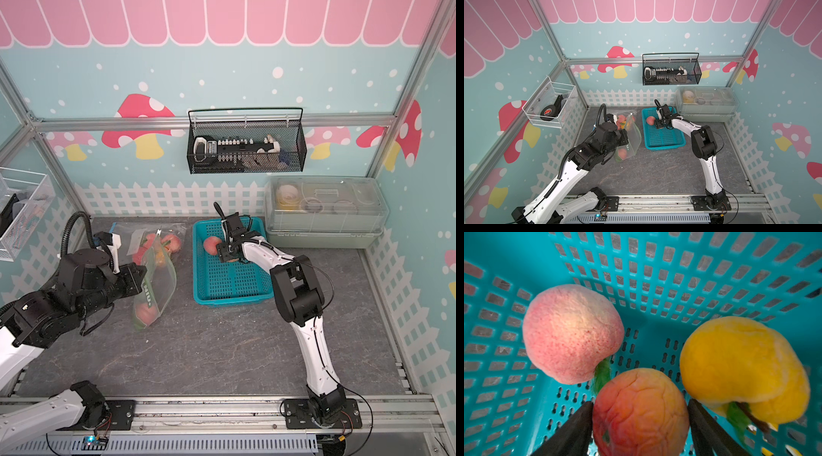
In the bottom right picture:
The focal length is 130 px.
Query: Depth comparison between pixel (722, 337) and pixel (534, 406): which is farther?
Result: pixel (534, 406)
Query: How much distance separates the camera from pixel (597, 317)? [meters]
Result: 0.081 m
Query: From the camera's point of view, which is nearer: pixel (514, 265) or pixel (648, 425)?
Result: pixel (648, 425)
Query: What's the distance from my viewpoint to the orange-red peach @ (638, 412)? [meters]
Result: 0.071 m
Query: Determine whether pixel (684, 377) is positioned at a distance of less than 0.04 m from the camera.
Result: no
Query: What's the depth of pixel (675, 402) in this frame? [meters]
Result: 0.080 m
